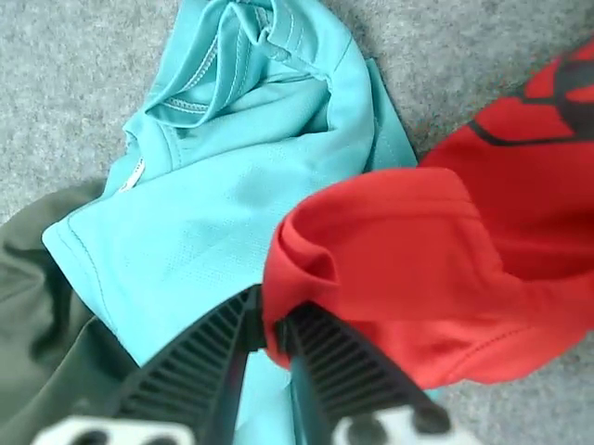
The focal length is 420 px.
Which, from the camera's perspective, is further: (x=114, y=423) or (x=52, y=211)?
(x=52, y=211)

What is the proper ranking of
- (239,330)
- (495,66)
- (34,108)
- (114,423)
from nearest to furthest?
(114,423)
(239,330)
(495,66)
(34,108)

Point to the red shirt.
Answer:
(436, 288)

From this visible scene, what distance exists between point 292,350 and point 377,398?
30 millimetres

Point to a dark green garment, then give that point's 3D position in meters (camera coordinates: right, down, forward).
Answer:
[42, 352], at (-0.125, 0.064, 0.207)

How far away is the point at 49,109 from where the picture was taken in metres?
0.257

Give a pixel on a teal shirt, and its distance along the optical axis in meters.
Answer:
[233,185], 0.187 meters

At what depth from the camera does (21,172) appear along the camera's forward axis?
0.863ft

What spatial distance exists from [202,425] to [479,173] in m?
0.144

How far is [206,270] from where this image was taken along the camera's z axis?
0.189 metres

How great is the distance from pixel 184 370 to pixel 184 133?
149 millimetres

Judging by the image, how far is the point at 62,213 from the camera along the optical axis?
0.232 m

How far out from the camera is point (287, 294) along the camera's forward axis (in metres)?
0.120

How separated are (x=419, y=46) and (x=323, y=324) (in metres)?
0.156

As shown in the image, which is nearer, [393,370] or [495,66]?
[393,370]

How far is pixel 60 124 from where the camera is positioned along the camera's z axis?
0.838ft

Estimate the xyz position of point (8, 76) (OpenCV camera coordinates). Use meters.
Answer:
(-0.182, -0.093, 0.265)

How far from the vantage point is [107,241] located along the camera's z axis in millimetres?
198

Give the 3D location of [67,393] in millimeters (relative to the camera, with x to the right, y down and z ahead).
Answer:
(-102, 76, 187)

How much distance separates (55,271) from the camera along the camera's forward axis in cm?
22.8
